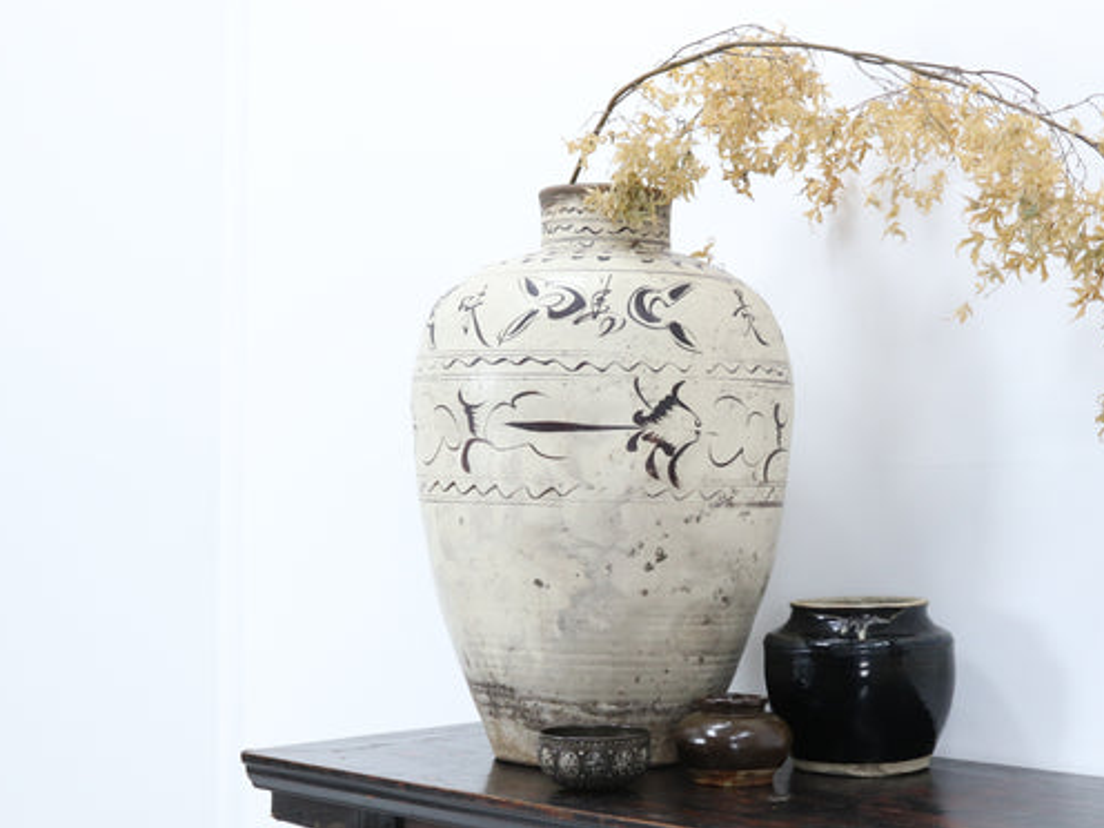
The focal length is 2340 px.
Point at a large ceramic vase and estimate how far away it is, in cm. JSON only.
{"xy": [599, 477], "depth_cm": 233.7}
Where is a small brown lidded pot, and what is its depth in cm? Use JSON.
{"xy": [733, 740], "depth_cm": 230.0}
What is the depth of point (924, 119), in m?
2.35
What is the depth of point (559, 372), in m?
2.34
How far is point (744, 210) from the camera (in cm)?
280.1
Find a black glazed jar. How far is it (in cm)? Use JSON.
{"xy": [860, 684], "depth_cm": 233.2}
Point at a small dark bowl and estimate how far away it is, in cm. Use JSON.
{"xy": [593, 755], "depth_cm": 224.7}
